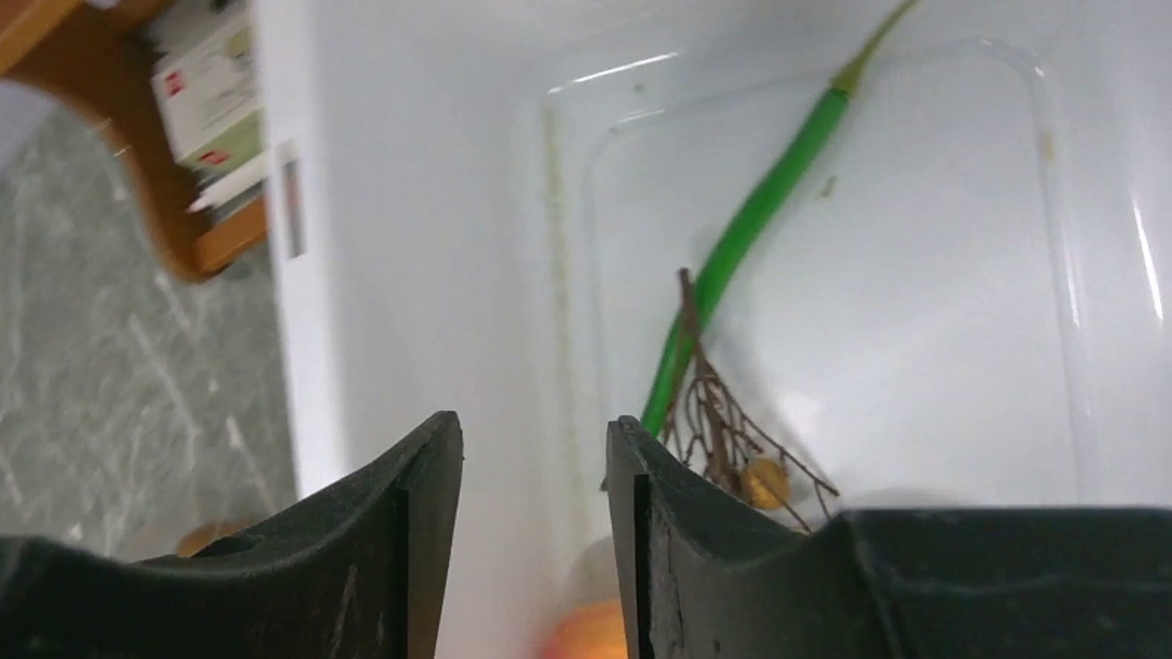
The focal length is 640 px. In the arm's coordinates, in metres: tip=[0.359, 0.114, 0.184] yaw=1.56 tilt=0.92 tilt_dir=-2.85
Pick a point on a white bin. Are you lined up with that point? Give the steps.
White bin: pixel (534, 141)
Spot straight below the gripper: (676, 388)
Gap right in the picture ≈ -0.073 m
Gap up in the picture ≈ 0.125 m
Picture right, in the arm's axes = (cos(yaw), sin(yaw)) = (cos(1.56), sin(1.56)) = (0.011, 1.000)
Picture up, in the arm's axes = (-sin(yaw), cos(yaw)) = (-1.000, 0.011)
Move = gap right × picture right + gap up × picture up = -0.073 × (0.011, 1.000) + 0.125 × (-1.000, 0.011) = (-0.126, -0.072) m
Target = tip + move = (0.359, 0.114) + (-0.126, -0.072) = (0.233, 0.042) m
Distance to move = √((-0.126)² + (-0.072)²) = 0.145 m
Lined up (within 0.02 m)? 0.145 ≥ 0.02, so no
